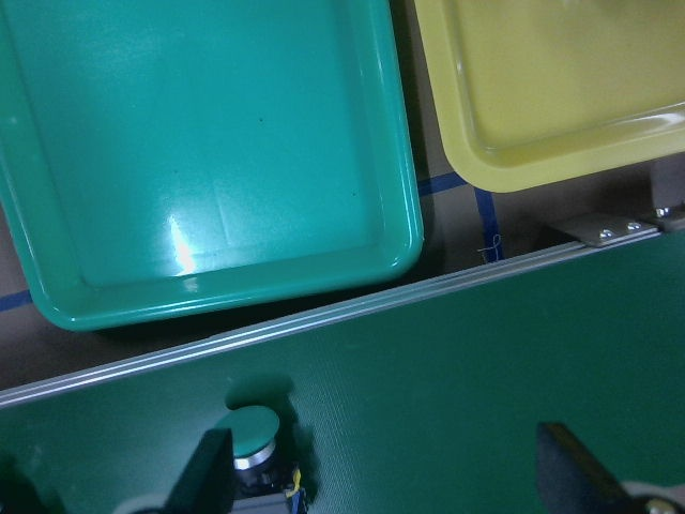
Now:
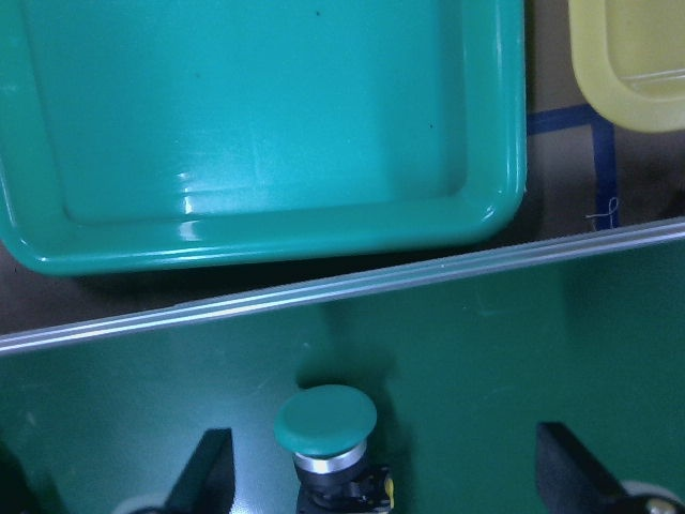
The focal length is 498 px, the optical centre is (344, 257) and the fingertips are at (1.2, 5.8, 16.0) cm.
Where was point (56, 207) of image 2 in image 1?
[75, 277]
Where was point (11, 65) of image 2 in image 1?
[32, 174]
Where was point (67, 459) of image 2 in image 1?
[68, 478]
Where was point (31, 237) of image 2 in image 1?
[60, 303]
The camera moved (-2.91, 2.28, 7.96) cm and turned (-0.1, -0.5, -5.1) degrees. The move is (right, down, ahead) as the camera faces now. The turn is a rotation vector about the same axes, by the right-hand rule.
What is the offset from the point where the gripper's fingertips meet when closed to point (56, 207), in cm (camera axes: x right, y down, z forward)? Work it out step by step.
Same point in image 1: (75, 277)
Lens distortion: small
Without the rotation = (75, 277) rotated by (0.1, 0.5, 5.1) degrees = (80, 252)
Parallax in y = 252 − 207 = 45 px
Pixels from centre = 252 − 257 = -5 px
Depth = (focal length × move down − pixels from centre × move ahead) ÷ parallax = (498 × 2.28 − (-5) × 7.96) ÷ 45 = (1135.44 − (-39.8)) ÷ 45 = 1175.24 ÷ 45 = 26.1 cm
Right of the camera = (x − centre x) × depth ÷ focal length = (56 − 344) × 26.1 ÷ 498 = -15.1 cm
Down from the camera = (y − centre y) × depth ÷ focal length = (207 − 257) × 26.1 ÷ 498 = -2.6 cm
From the fingertips = (right, down, depth) − fingertips = (-15.1, -2.6, 26.1) − (1.2, 5.8, 16.0) = (-16.3, -8.4, 10.1) cm
Between the fingers? no
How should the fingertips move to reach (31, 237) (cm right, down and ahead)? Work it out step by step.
Same point in image 1: (60, 303)
Lens distortion: small
Without the rotation = (60, 303) rotated by (0.1, 0.5, 5.1) degrees = (63, 277)
Parallax in y = 277 − 237 = 40 px
Pixels from centre = 277 − 257 = 20 px
Depth = (focal length × move down − pixels from centre × move ahead) ÷ parallax = (498 × 2.28 − 20 × 7.96) ÷ 40 = (1135.44 − 159.2) ÷ 40 = 976.24 ÷ 40 = 24.4 cm
Right of the camera = (x − centre x) × depth ÷ focal length = (31 − 344) × 24.4 ÷ 498 = -15.3 cm
Down from the camera = (y − centre y) × depth ÷ focal length = (237 − 257) × 24.4 ÷ 498 = -1.0 cm
From the fingertips = (right, down, depth) − fingertips = (-15.3, -1.0, 24.4) − (1.2, 5.8, 16.0) = (-16.5, -6.8, 8.4) cm
Between the fingers? no
